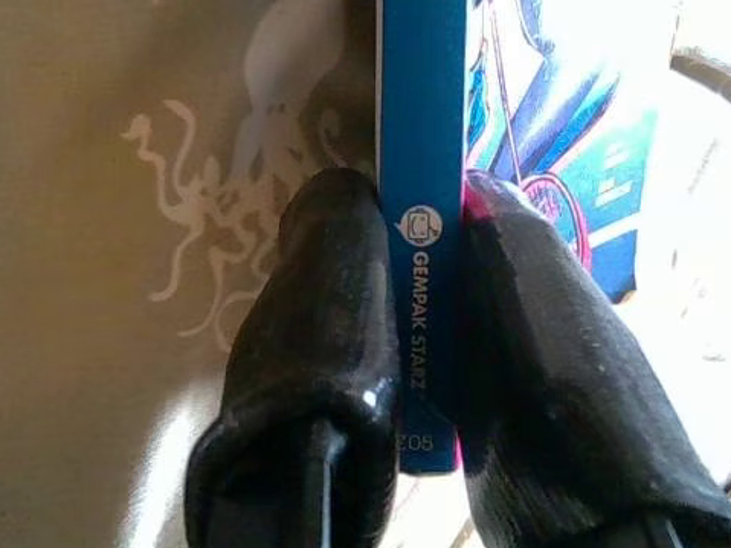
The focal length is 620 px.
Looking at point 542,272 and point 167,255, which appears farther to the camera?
point 167,255

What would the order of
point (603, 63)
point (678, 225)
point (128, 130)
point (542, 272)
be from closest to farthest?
point (542, 272), point (128, 130), point (603, 63), point (678, 225)

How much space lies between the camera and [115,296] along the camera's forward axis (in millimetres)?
96

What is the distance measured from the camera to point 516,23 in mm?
104

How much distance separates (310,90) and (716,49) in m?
0.149

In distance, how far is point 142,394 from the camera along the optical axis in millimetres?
104

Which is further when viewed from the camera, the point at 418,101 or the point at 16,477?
the point at 16,477

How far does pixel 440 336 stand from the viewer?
0.267 feet

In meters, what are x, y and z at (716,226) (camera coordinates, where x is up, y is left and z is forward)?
(0.017, -0.126, 0.228)

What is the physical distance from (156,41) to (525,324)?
6.4 cm

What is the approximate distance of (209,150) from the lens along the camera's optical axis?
0.304 ft

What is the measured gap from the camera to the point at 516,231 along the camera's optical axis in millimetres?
72

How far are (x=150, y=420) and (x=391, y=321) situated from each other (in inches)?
2.52

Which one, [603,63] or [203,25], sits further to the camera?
[603,63]

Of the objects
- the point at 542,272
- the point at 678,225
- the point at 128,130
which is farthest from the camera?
the point at 678,225

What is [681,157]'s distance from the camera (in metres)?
0.188

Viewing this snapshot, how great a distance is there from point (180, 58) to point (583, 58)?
85 millimetres

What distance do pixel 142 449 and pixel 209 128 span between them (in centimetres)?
5.8

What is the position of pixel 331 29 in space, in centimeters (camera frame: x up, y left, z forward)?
(3.5, 0.5, 8.5)

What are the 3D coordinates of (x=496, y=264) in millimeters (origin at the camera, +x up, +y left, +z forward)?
(1, -14, 68)

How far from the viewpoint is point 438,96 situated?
2.95 inches

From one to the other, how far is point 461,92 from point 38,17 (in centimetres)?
5.8

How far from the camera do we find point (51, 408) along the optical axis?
0.099m
